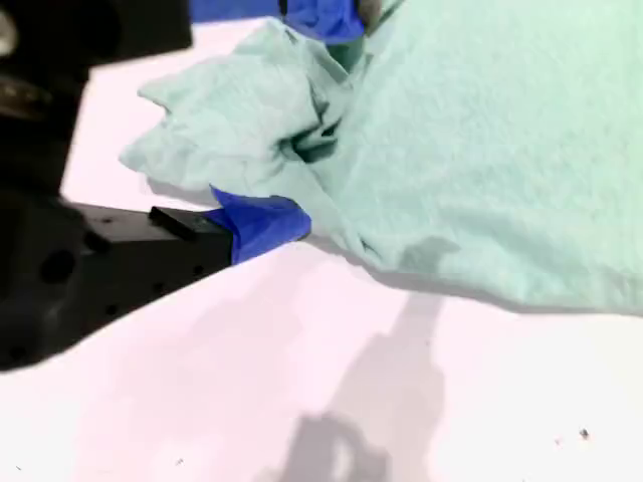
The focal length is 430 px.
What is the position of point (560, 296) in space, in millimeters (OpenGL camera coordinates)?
(65, -21, -132)

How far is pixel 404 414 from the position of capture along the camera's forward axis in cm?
15.1

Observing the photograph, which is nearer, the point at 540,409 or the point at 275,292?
the point at 540,409

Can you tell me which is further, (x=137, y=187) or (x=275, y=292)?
(x=137, y=187)

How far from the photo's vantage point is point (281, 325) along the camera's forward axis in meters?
0.19

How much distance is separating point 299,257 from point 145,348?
0.11 meters

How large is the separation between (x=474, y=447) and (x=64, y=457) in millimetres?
231

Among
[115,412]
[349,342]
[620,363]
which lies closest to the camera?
[620,363]

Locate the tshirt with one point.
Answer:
[482,132]

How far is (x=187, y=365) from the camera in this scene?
0.21 meters

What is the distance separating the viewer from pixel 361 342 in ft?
0.55

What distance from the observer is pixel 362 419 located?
0.16 m

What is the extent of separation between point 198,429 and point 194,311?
59mm

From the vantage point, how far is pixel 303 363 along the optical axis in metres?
0.18

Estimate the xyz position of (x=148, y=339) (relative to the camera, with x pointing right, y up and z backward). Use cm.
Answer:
(-10.5, -6.3, -23.5)

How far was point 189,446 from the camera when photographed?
199 mm

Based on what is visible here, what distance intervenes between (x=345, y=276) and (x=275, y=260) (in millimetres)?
40

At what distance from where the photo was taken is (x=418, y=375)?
0.498 feet
